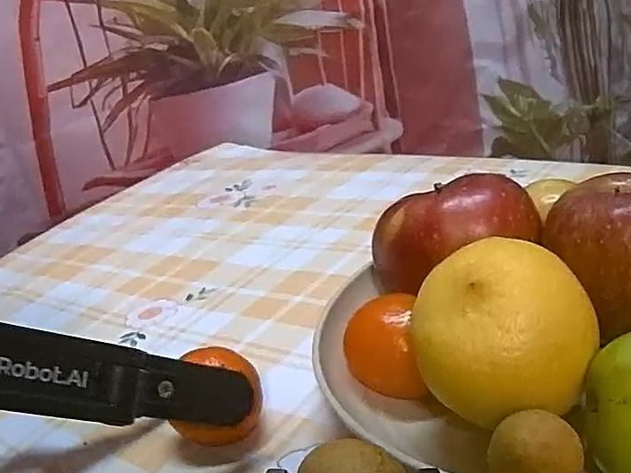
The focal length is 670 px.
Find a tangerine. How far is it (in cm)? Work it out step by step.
Pixel: (376, 333)
Edge pixels: (374, 298), (389, 396)
Apparent size = √((389 - 374)² + (396 - 298)²) = 99 px
Actual size ≈ 3.5 cm
Depth = focal length × actual size / apparent size = 670 × 3.5 / 99 = 23.7 cm
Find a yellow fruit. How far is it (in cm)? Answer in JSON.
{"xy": [506, 325], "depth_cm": 17.3}
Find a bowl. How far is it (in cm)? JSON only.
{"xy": [421, 434], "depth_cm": 21.9}
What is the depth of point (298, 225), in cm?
42.5
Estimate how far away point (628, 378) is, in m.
0.166
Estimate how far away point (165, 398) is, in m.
0.191
